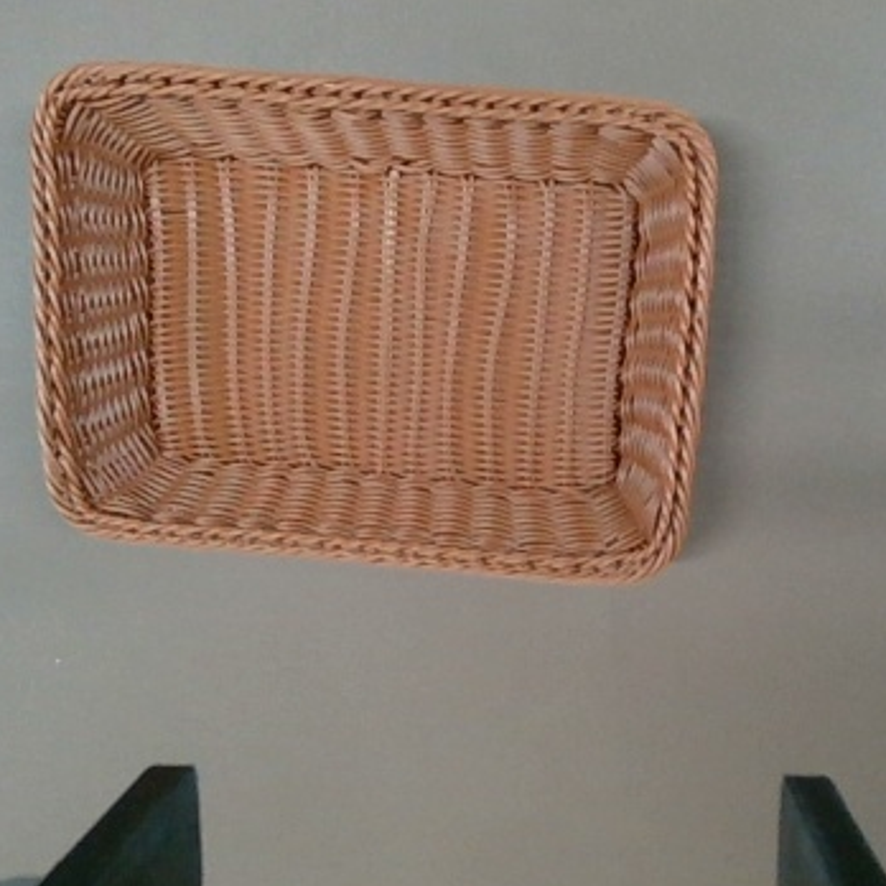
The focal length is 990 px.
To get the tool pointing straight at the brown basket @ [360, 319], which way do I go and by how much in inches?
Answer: 3.9 inches to the left / 4.1 inches up
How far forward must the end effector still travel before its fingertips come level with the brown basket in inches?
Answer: 16.0 inches
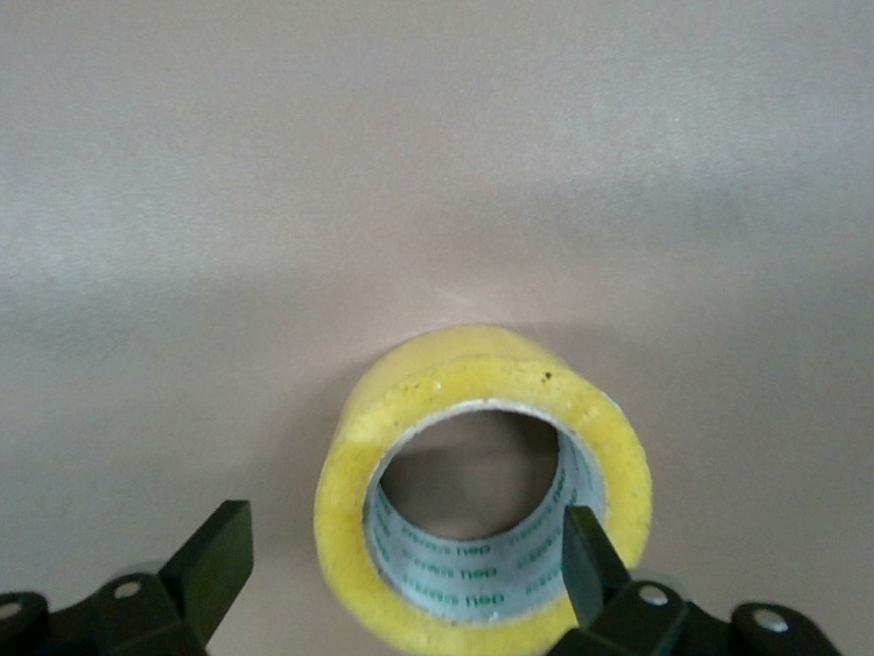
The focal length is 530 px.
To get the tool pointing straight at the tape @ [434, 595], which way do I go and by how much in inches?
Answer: 0.3 inches to the right / 1.0 inches down
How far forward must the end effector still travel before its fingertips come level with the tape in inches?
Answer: 0.4 inches
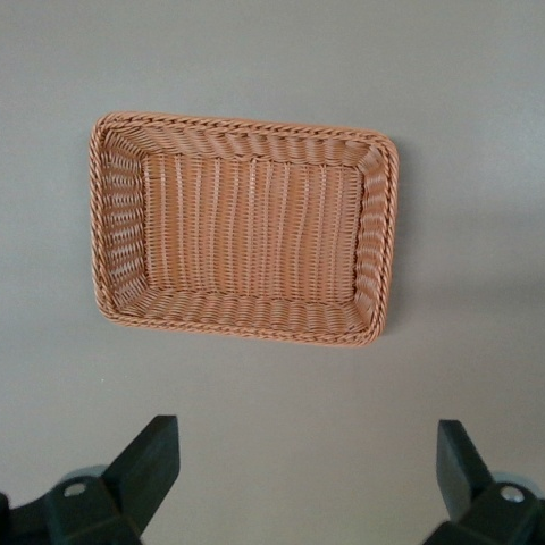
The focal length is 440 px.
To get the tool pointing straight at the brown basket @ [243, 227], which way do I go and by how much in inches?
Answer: 4.2 inches to the left / 3.6 inches up
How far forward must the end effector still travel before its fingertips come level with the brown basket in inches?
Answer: 15.7 inches
